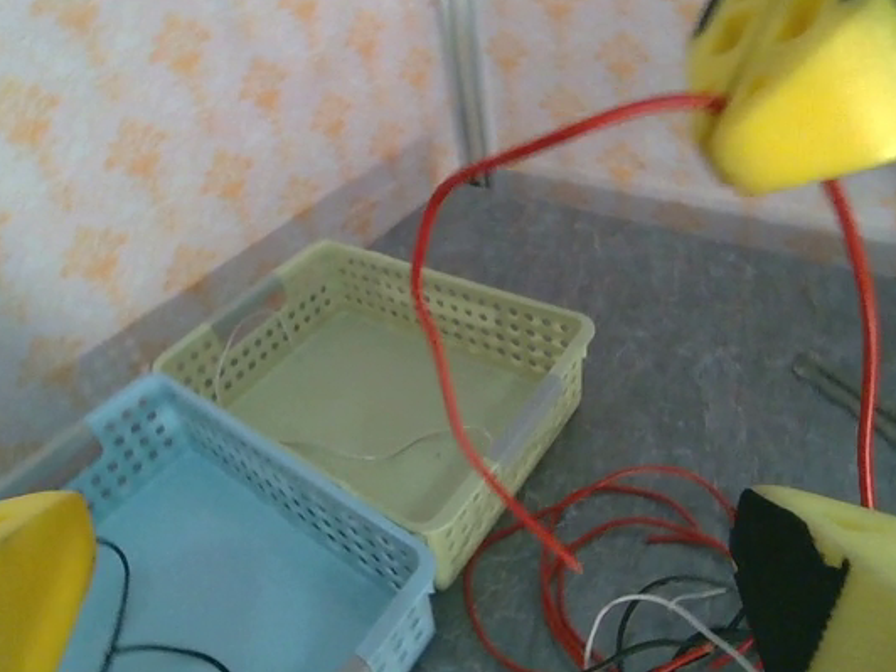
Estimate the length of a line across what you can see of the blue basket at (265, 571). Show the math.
Actual size ≈ 15.0 cm
Opposite edges: (153, 643), (280, 452)
Apparent size = √((280 - 153)² + (643 - 452)²) = 229 px
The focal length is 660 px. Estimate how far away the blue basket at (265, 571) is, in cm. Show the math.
Depth = focal length · actual size / apparent size = 660 · 15.0 / 229 = 43.2 cm
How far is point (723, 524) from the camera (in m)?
0.424
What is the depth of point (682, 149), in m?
0.709
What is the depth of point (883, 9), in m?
0.110
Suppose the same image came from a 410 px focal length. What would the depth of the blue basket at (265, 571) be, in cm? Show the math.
Depth = focal length · actual size / apparent size = 410 · 15.0 / 229 = 26.9 cm
